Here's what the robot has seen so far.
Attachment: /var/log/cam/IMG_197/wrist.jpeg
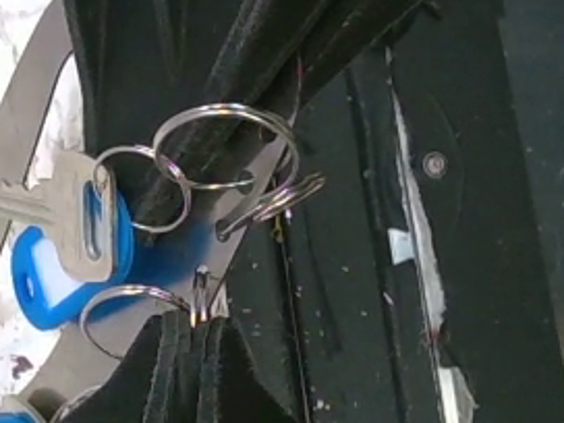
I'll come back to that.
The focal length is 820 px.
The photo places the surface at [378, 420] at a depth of 37 cm.
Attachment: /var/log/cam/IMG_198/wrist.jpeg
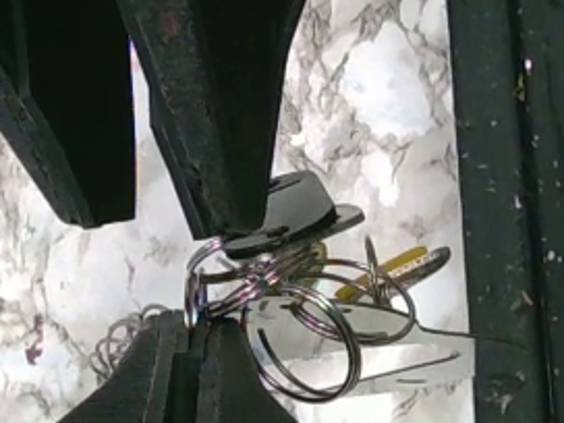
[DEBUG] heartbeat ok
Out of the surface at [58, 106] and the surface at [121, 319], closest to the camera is the surface at [58, 106].
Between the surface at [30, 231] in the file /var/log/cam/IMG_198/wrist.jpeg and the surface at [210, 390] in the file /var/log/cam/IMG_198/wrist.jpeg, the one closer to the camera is the surface at [210, 390] in the file /var/log/cam/IMG_198/wrist.jpeg.
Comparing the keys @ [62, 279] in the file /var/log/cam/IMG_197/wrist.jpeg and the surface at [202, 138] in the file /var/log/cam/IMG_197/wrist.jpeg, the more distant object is the keys @ [62, 279] in the file /var/log/cam/IMG_197/wrist.jpeg.
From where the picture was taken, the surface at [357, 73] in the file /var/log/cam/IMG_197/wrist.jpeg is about 39 cm away.
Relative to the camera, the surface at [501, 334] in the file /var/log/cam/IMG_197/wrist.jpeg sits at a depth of 39 cm.
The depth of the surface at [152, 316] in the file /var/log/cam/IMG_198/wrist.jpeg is 39 cm.
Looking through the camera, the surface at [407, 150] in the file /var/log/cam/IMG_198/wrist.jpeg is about 38 cm away.
